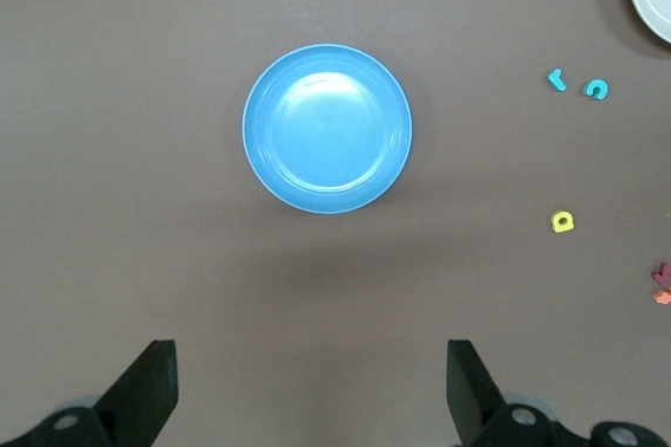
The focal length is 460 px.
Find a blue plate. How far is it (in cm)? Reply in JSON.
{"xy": [327, 112], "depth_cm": 55.1}
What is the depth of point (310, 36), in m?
0.54
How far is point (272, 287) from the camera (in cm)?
59.5
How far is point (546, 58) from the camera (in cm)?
54.5
